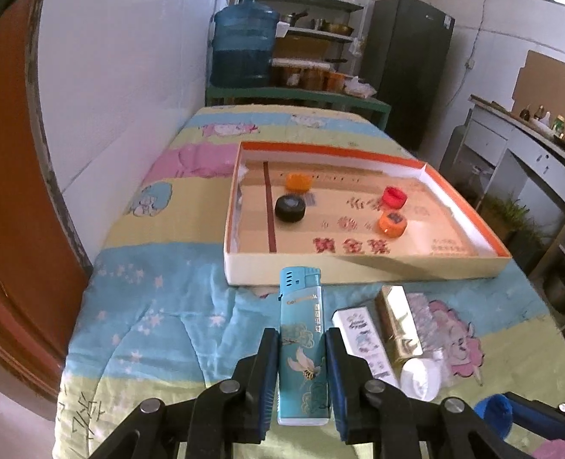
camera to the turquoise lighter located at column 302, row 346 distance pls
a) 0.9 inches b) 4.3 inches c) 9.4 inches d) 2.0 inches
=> b
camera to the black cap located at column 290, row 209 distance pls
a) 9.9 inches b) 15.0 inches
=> a
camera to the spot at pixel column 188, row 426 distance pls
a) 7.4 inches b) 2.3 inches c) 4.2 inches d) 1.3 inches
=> b
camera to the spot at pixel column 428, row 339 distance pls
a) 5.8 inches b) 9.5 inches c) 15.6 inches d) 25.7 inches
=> a
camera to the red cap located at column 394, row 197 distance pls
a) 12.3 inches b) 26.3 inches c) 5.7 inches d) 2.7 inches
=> a
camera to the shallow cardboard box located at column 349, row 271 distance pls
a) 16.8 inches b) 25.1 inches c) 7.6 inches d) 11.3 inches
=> c
